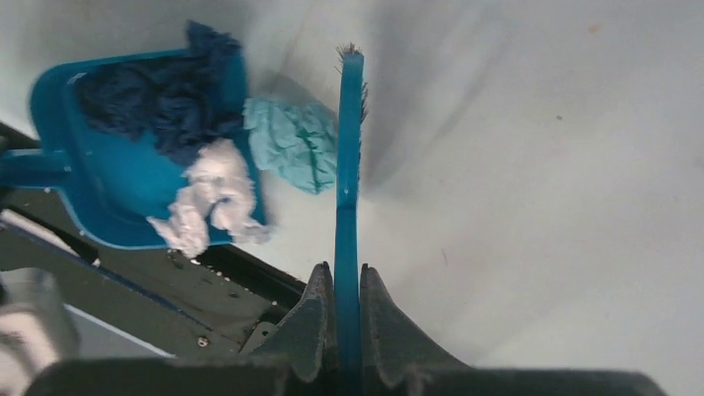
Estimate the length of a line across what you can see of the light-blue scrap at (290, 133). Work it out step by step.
Real size ~ 4.6 cm
Endpoints: (290, 102), (290, 183)
Size in pixels = 183 - 102 = 81 px
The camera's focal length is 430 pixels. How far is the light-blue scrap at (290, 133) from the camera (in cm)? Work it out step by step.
Depth = focal length * real size / size in pixels = 430 * 4.6 / 81 = 24.4 cm
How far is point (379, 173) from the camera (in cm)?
26.0
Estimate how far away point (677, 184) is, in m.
0.23
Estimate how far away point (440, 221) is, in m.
0.27
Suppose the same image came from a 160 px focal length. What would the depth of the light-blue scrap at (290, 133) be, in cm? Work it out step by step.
Depth = focal length * real size / size in pixels = 160 * 4.6 / 81 = 9.1 cm
